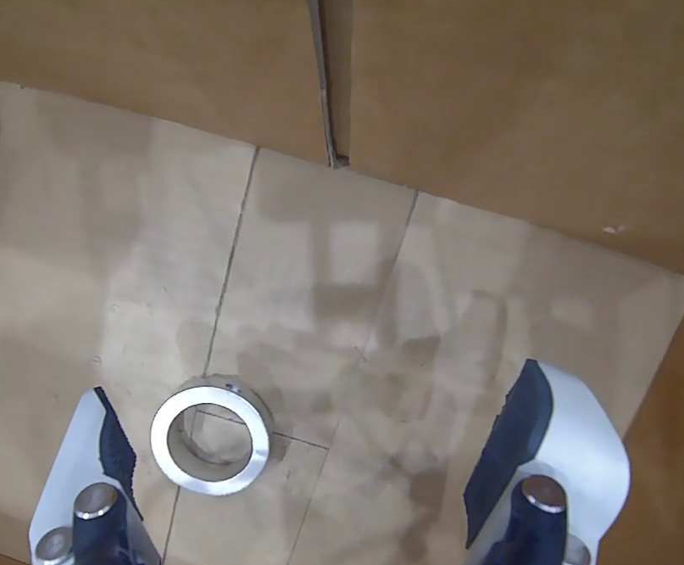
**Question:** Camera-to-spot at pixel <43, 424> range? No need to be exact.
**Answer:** 18 centimeters.

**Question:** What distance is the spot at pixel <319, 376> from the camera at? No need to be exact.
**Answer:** 18 centimeters.

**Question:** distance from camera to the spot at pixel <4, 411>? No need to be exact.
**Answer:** 18 centimeters.

